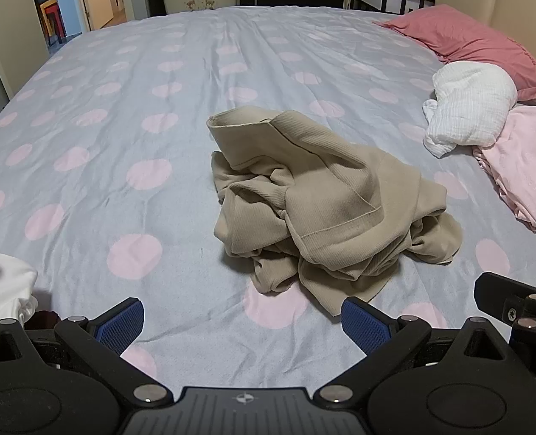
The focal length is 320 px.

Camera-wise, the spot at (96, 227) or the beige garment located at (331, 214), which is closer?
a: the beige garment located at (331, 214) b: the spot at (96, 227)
a
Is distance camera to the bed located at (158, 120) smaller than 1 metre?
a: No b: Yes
b
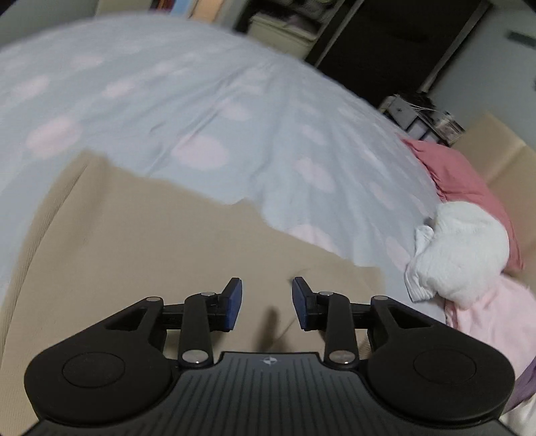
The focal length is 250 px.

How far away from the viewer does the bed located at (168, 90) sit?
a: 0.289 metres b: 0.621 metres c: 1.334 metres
a
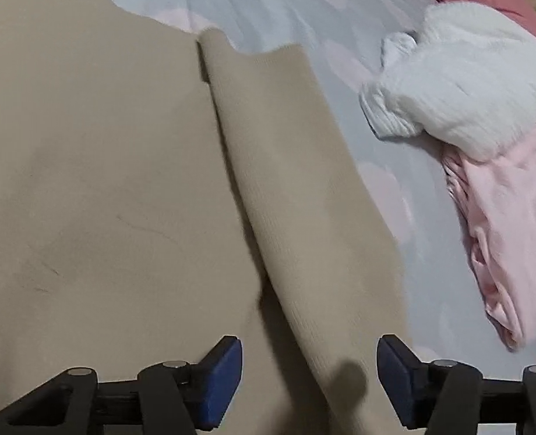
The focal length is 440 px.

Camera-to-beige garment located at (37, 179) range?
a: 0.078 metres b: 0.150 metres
b
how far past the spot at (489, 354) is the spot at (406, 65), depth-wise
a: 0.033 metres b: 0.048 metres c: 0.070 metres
c
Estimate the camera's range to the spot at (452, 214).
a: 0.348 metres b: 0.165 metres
a
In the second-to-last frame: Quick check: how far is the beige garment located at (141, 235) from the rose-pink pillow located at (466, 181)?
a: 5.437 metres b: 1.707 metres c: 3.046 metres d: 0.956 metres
d
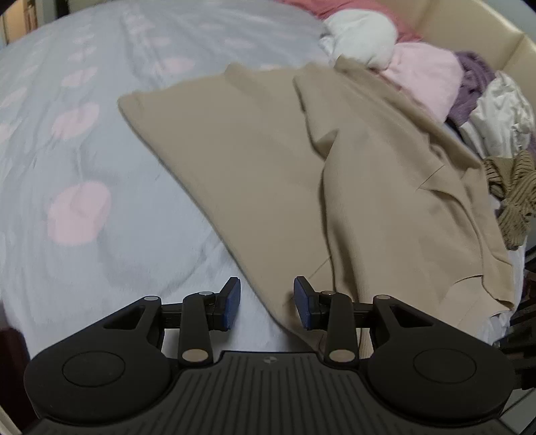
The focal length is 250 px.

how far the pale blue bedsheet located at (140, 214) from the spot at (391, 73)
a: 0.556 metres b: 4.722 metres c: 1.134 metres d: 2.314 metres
a
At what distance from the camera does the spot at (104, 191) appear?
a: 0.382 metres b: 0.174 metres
b
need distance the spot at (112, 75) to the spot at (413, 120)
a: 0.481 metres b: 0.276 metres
a
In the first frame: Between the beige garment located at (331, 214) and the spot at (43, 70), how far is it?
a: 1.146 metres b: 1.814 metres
a
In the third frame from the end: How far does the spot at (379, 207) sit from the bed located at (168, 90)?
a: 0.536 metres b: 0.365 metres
b
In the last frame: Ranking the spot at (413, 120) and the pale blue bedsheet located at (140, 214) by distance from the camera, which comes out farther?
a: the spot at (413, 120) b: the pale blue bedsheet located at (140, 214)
a
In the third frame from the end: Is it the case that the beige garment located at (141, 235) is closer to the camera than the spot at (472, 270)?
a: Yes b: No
a
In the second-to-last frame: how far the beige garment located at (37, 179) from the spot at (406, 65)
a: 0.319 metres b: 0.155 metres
a
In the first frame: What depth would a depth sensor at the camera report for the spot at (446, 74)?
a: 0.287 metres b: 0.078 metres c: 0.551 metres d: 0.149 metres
c
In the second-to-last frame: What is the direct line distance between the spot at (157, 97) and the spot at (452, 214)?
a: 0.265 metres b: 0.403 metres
a
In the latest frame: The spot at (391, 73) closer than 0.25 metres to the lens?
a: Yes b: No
b
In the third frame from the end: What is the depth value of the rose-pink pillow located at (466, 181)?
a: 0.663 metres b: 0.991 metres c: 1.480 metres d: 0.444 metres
a
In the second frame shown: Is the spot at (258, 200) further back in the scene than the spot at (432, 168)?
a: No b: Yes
a
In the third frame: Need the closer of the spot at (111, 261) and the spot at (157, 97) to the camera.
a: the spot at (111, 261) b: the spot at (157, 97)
a
